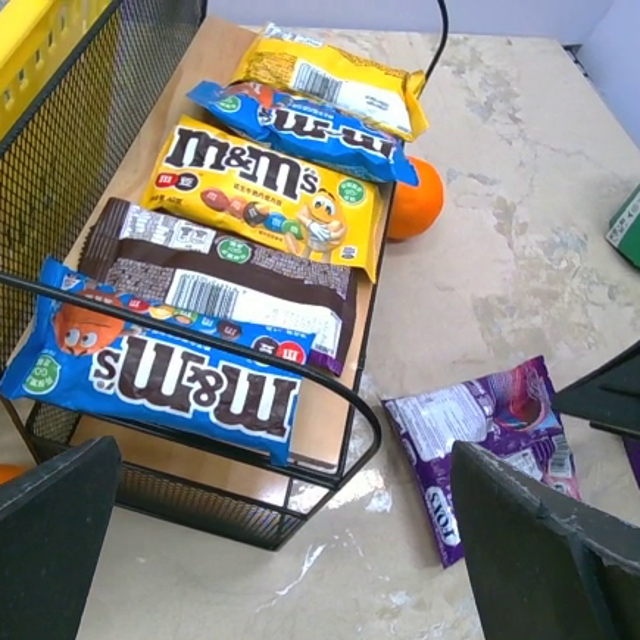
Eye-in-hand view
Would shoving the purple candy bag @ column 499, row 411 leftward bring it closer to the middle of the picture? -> Yes.
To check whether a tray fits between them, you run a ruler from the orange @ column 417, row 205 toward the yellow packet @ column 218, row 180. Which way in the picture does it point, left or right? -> Left.
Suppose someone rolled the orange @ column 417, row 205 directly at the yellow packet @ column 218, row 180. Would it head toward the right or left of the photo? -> Left.
